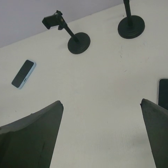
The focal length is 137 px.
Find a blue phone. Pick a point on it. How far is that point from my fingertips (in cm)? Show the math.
Where the fingertips would meet: pixel (101, 101), depth ≈ 14.9 cm
Blue phone: pixel (24, 73), depth ≈ 67.2 cm
Forward = object depth − fingertip depth = 67.2 − 14.9 = 52.3 cm
Right of the fingertips ≈ -39.0 cm
Down from the fingertips ≈ -7.8 cm
Straight-line distance = √(forward² + right² + down²) = √(52.3² + (-39.0)² + (-7.8)²) = 65.7 cm
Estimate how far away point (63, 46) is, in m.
0.666
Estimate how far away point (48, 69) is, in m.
0.647
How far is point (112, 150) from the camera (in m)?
0.439
